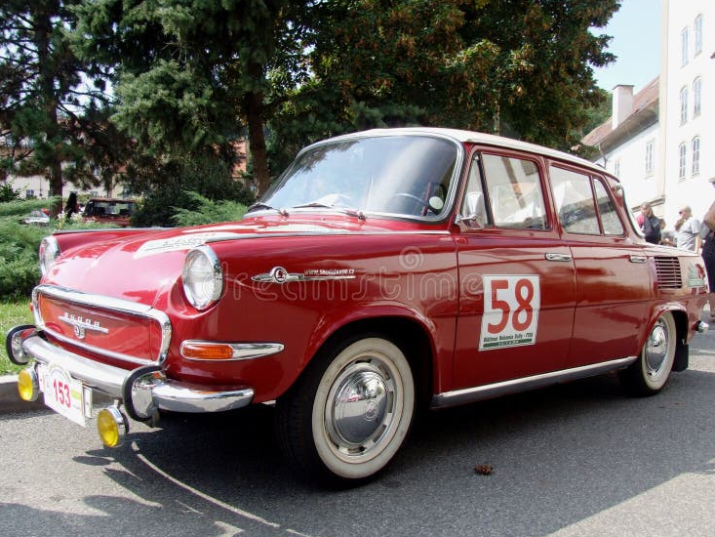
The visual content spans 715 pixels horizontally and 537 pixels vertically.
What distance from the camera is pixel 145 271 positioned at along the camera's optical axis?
296 cm

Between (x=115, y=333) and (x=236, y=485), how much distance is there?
919 mm

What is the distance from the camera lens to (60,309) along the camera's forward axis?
3282 millimetres

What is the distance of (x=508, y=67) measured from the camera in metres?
14.4

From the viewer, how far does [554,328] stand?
3.94 m

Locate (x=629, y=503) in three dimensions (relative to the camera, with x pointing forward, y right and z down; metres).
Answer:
(3.09, 1.25, 1.08)

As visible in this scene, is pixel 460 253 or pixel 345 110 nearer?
pixel 460 253

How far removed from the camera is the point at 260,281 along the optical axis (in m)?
2.73

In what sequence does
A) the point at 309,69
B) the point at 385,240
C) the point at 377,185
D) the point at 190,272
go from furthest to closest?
the point at 309,69 > the point at 377,185 > the point at 385,240 > the point at 190,272

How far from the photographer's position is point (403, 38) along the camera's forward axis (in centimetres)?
1325

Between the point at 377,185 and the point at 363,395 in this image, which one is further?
the point at 377,185

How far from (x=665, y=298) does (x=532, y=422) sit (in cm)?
152

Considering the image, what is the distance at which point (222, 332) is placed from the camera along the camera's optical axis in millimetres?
2649

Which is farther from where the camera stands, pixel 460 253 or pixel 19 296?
pixel 19 296

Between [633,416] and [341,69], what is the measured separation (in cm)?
1055

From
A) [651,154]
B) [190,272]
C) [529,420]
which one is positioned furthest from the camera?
[651,154]

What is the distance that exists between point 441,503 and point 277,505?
739 millimetres

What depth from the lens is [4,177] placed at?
2045cm

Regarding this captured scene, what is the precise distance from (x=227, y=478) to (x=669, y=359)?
3.78 m

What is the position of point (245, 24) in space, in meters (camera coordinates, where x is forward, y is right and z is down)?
(11.56, -1.93, -4.19)

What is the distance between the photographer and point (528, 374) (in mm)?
3877

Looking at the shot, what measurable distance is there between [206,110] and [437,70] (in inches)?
186

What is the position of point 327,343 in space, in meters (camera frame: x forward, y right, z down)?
(2.97, -0.13, 0.33)
